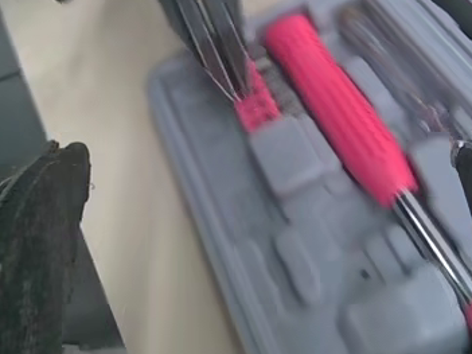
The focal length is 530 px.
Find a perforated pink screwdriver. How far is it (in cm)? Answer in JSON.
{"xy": [358, 133], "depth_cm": 20.6}
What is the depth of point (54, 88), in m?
0.291
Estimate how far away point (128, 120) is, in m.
0.264
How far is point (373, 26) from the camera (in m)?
0.244
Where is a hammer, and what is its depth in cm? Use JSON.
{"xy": [387, 183], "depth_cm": 19.6}
